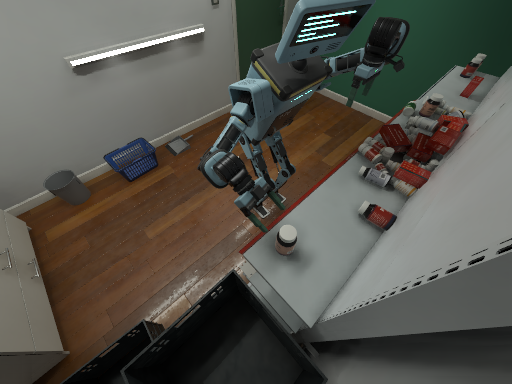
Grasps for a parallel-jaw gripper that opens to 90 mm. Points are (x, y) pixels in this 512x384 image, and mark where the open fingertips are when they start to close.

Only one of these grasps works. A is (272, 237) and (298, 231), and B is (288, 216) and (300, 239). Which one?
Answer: A

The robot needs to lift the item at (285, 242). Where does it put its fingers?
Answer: [[274, 234], [298, 242]]

